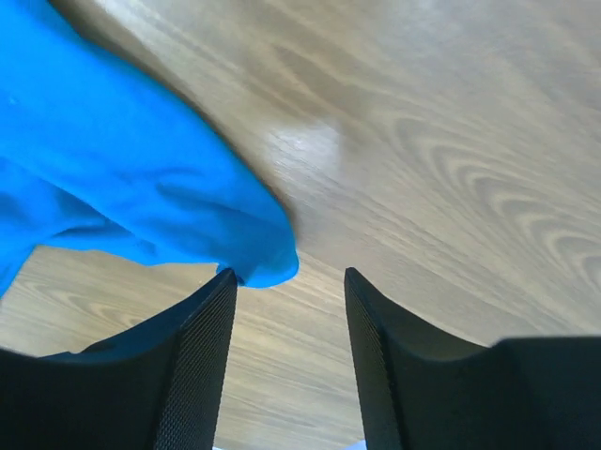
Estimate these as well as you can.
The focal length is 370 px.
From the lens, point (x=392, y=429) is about 7.2 centimeters away.
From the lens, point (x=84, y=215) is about 18.0 centimeters away.
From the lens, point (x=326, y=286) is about 22.9 centimeters away.
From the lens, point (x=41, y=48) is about 13.3 centimeters away.
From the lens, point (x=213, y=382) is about 11.2 centimeters away.
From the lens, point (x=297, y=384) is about 31.4 centimeters away.
